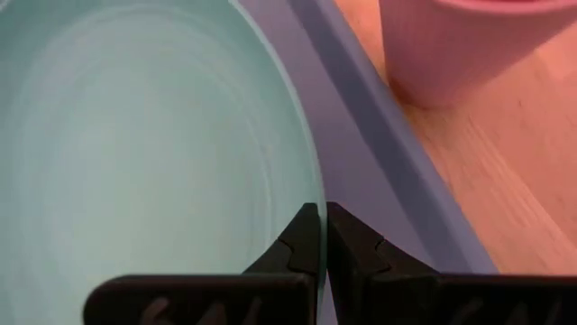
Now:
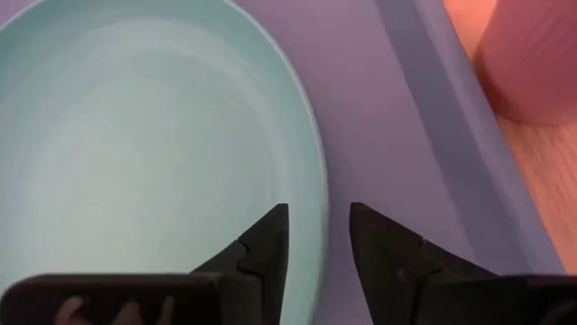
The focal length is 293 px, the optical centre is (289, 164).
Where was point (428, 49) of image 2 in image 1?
[346, 66]
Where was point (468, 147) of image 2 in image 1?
[385, 134]
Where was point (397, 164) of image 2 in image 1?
[341, 156]
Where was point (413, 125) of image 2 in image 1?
[348, 125]
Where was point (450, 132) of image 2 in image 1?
[372, 125]
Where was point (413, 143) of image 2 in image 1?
[350, 138]
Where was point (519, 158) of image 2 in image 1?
[428, 136]
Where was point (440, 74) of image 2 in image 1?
[357, 84]
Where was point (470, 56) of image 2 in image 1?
[382, 65]
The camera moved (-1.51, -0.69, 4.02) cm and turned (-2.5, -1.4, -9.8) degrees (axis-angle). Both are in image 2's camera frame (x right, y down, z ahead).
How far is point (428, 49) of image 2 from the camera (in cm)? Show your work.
Same point in image 1: (346, 66)
Lens distortion: small
With the camera's turn undone = (346, 66) rotated by (2.5, 1.4, 9.8) degrees = (372, 63)
Parallax in x = 372 - 428 = -56 px
Pixels from centre = 372 - 289 = 83 px
Depth = (focal length × move right - pixels from centre × move ahead) / parallax = (293 × (-1.51) - 83 × 4.02) / (-56) = (-442.43 - 333.66) / (-56) = -776.09 / (-56) = 13.9 cm
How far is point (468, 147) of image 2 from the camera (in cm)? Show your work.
Same point in image 1: (385, 134)
Lens distortion: small
With the camera's turn undone = (385, 134) rotated by (2.5, 1.4, 9.8) degrees = (398, 138)
Parallax in x = 398 - 468 = -70 px
Pixels from centre = 398 - 289 = 109 px
Depth = (focal length × move right - pixels from centre × move ahead) / parallax = (293 × (-1.51) - 109 × 4.02) / (-70) = (-442.43 - 438.18) / (-70) = -880.61 / (-70) = 12.6 cm
